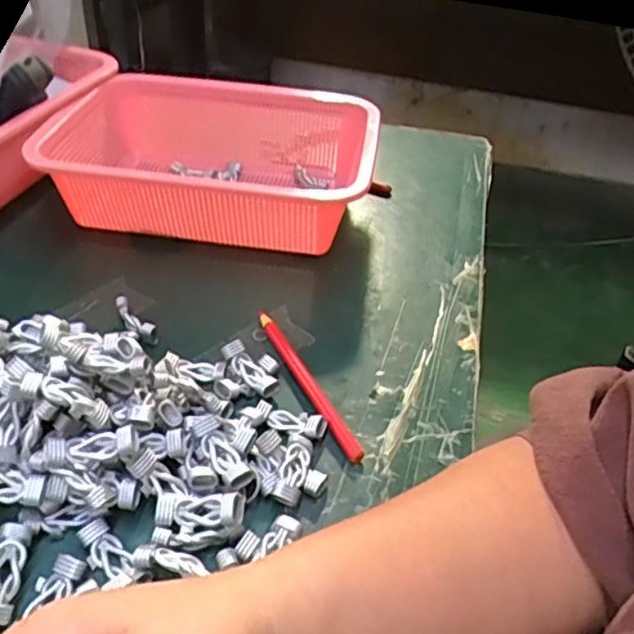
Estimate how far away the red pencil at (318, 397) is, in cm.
42.4
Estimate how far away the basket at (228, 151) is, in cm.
56.9
